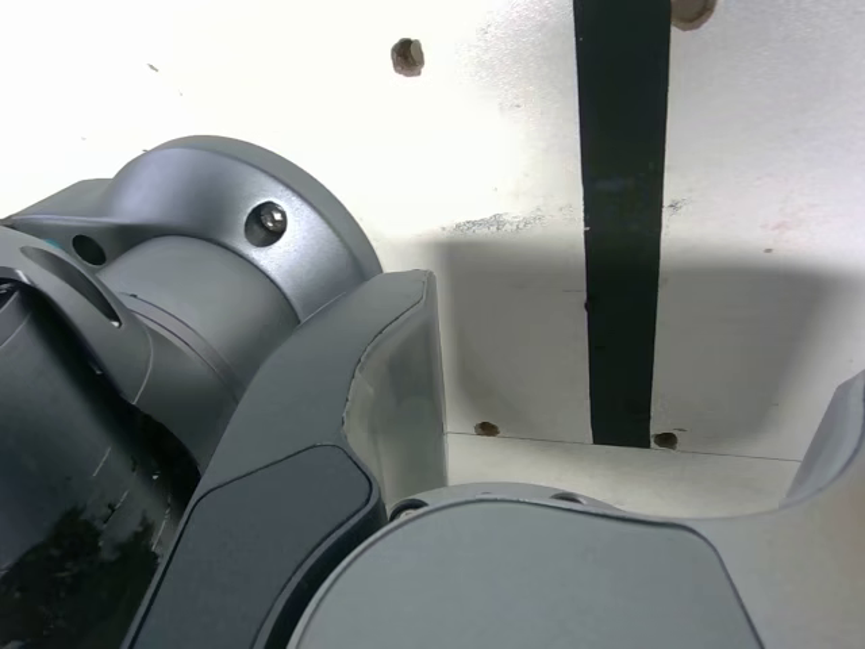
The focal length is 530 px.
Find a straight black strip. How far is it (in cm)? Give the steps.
Pixel: (623, 203)
Edges: (584, 223), (661, 223)
Size in the image = 661 − 584 = 77 px
Actual size ≈ 2.0 cm
Depth = focal length × actual size ÷ size in the image = 530 × 2.0 ÷ 77 = 13.8 cm
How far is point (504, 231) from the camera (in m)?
0.154
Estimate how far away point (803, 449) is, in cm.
17.2
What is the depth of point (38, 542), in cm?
9.3
